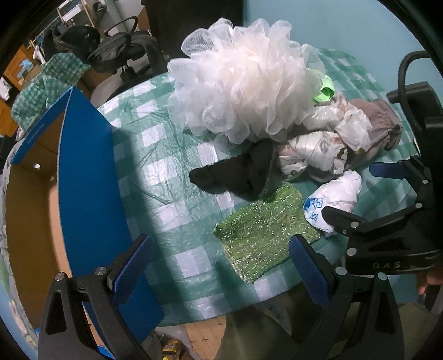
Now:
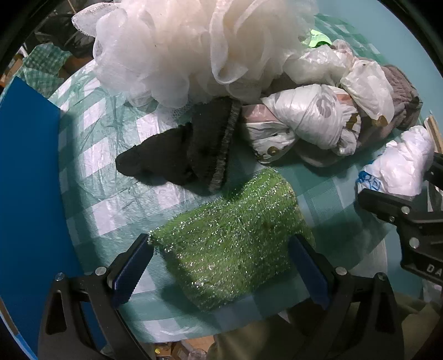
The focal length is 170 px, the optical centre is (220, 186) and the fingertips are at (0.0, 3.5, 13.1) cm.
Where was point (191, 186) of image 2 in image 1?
[241, 194]
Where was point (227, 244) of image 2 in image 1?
[264, 229]
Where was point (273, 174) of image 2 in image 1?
[290, 186]
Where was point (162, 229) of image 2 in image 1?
[224, 221]
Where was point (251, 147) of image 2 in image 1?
[280, 170]
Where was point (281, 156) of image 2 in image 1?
[298, 176]
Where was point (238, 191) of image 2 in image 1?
[269, 196]
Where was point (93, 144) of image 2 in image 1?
[157, 160]
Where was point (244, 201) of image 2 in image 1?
[274, 202]
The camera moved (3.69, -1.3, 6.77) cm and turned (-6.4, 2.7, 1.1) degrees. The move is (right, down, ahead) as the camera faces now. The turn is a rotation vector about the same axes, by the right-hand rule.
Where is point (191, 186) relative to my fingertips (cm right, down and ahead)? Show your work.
Same point in image 1: (241, 194)
Lens distortion: small
Corrected for the turn = (241, 194) rotated by (6.4, -2.7, -1.1) degrees = (233, 175)
Parallax in x = 233 - 191 = 42 px
Pixels from centre = 233 - 220 = 13 px
Depth = (focal length * move right - pixels from centre * move ahead) / parallax = (170 * 3.69 - 13 * 6.77) / 42 = (627.3 - 88.01) / 42 = 539.29 / 42 = 12.8 cm
Right of the camera = (x - centre x) * depth / focal length = (191 - 220) * 12.8 / 170 = -2.2 cm
Down from the camera = (y - centre y) * depth / focal length = (186 - 186) * 12.8 / 170 = 0.0 cm
From the fingertips = (right, down, depth) - fingertips = (-2.2, 0.0, 12.8) - (0.0, 3.5, 13.1) = (-2.2, -3.5, -0.3) cm
Between the fingers? no
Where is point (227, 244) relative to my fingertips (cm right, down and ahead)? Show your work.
Same point in image 1: (264, 229)
Lens distortion: small
Corrected for the turn = (264, 229) rotated by (6.4, -2.7, -1.1) degrees = (255, 208)
Parallax in y = 208 - 244 = -36 px
Pixels from centre = 208 - 186 = 22 px
Depth = (focal length * move down - pixels from centre * move ahead) / parallax = (170 * (-1.3) - 22 * 6.77) / (-36) = (-221 - 148.94) / (-36) = -369.94 / (-36) = 10.3 cm
Right of the camera ≈ 0.4 cm
Down from the camera ≈ 3.7 cm
From the fingertips = (right, down, depth) - fingertips = (0.4, 3.7, 10.3) - (0.0, 3.5, 13.1) = (0.4, 0.2, -2.8) cm
Between the fingers? maybe
